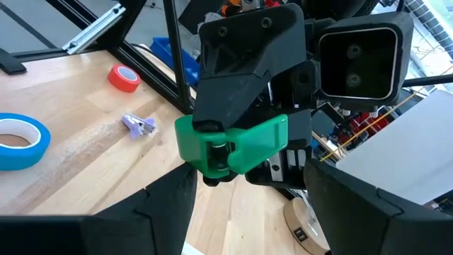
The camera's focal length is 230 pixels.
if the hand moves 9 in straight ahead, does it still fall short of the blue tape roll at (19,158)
no
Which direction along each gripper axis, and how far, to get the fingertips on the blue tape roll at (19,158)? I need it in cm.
22.9 to the left, 5.6 down, 11.7 forward
